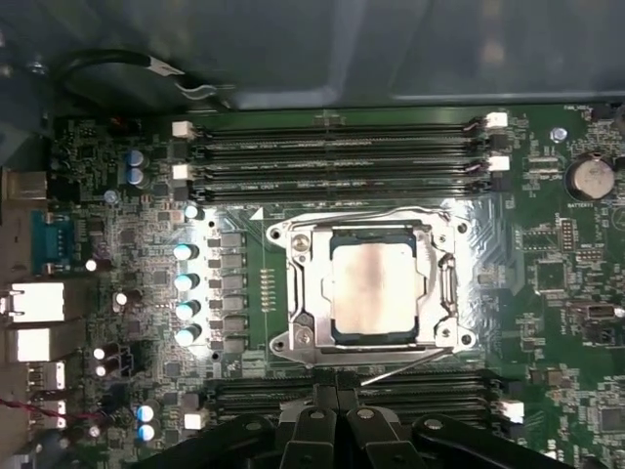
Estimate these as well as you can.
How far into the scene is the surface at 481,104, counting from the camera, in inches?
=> About 7.8in from the camera.
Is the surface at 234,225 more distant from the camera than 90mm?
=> Yes.
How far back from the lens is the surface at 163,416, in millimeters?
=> It's 195mm away.
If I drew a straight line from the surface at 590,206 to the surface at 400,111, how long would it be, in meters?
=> Just about 0.111m.
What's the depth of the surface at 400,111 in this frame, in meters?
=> Close to 0.198m.
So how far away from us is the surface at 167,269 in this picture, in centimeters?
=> 19.7cm from the camera.
